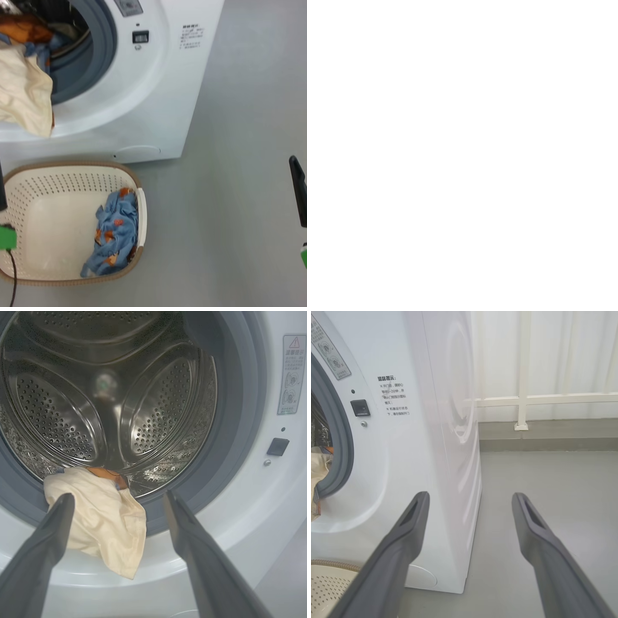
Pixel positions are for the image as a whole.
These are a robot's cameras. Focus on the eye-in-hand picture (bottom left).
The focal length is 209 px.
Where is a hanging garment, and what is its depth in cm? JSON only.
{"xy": [103, 524], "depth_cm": 27.7}
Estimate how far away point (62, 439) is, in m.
0.60
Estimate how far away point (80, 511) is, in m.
0.28
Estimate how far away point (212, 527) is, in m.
0.31
